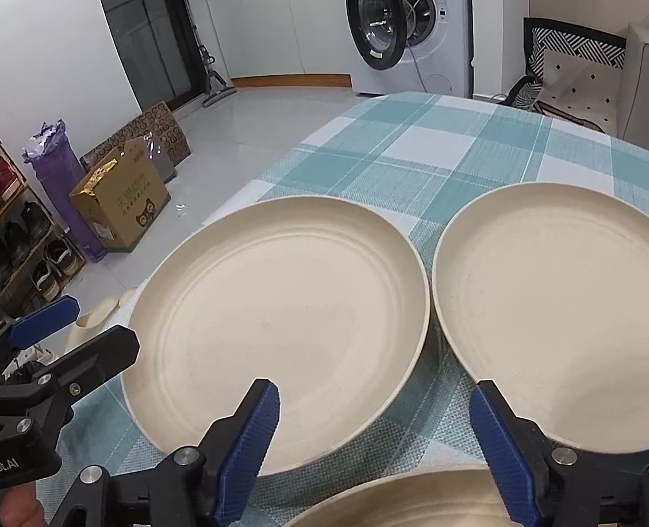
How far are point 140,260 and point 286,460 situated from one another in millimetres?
1195

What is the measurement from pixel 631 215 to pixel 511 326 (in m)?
0.139

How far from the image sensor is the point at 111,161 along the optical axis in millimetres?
1105

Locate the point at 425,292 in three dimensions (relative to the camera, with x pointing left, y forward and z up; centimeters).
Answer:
(-5.1, 17.2, -1.4)

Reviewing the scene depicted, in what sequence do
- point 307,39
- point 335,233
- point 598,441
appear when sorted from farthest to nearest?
point 307,39, point 335,233, point 598,441

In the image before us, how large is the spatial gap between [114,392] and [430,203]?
279 millimetres

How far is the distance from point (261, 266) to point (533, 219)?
19.5cm

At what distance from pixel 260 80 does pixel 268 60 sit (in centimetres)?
20.3

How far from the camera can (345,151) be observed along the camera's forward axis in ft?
1.155

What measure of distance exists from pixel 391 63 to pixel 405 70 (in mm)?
228

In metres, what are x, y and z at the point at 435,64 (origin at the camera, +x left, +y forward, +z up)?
(-0.441, 1.296, 0.873)

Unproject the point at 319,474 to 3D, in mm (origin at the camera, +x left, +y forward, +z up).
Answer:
(5, 147, -100)

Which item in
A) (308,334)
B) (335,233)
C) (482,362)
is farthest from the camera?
(335,233)

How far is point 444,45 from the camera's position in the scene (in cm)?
121.0

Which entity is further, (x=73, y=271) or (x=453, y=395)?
(x=73, y=271)

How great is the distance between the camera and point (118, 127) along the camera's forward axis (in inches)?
54.00

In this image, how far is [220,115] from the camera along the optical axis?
2010mm

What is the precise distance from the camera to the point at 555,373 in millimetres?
149

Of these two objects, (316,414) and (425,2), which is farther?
(425,2)

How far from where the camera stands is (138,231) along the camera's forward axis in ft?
3.946

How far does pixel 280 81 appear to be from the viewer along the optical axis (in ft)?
6.902

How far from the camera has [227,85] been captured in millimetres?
2344

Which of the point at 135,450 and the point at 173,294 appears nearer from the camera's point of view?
the point at 135,450
